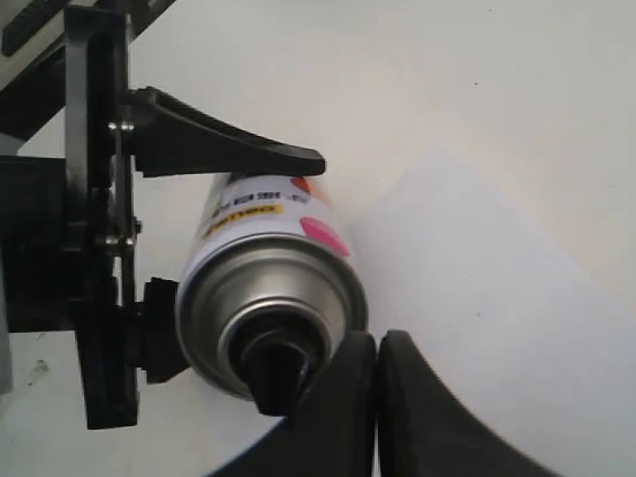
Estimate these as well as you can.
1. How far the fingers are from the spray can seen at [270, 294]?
0.079 meters
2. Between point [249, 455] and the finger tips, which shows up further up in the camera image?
the finger tips
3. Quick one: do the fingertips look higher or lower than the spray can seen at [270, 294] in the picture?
lower
